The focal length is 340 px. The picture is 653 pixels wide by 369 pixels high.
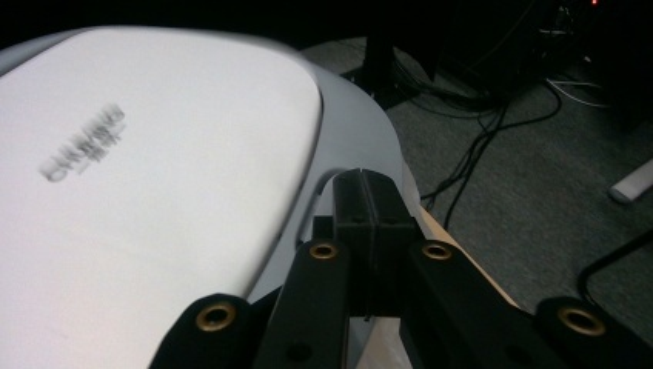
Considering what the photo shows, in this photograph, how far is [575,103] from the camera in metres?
1.473

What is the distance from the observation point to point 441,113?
4.677ft

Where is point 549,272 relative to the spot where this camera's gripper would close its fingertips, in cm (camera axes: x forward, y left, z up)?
(89.1, -66.5, -26.3)

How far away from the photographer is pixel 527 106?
146.2 cm

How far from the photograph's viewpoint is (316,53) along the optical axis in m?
1.663

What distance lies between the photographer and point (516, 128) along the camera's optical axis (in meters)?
1.377

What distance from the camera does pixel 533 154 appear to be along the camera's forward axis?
1.292 m

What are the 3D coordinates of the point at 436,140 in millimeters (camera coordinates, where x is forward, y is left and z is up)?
(1327, -439, 171)

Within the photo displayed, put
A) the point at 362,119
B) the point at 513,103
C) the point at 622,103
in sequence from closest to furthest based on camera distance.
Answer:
1. the point at 362,119
2. the point at 622,103
3. the point at 513,103

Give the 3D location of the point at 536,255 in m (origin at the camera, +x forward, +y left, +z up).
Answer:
(1.035, -0.656, -0.225)

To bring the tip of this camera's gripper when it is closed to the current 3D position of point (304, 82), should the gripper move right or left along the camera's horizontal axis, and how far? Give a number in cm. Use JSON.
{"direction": "left", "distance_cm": 1.9}

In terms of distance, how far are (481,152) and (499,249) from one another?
1.351 ft

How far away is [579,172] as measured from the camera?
1.238 m

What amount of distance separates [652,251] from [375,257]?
1.404m

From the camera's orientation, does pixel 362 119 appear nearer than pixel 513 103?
Yes

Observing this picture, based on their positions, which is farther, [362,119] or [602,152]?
[602,152]

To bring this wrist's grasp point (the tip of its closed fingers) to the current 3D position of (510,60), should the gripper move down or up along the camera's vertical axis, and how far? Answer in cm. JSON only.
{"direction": "up", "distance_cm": 46.7}

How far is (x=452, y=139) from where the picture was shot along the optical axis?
1.336 m

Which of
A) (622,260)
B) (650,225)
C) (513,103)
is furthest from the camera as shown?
(513,103)

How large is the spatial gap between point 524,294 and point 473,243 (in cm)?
19.4

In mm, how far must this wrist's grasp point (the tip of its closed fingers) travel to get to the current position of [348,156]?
20

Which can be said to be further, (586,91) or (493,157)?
(586,91)

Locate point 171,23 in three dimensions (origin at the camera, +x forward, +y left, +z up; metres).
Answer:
(1.041, 0.483, 0.502)

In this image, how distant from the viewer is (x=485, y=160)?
1.269 meters

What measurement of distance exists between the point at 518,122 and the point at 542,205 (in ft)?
1.379

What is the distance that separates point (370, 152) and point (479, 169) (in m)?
1.244

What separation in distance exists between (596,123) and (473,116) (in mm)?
513
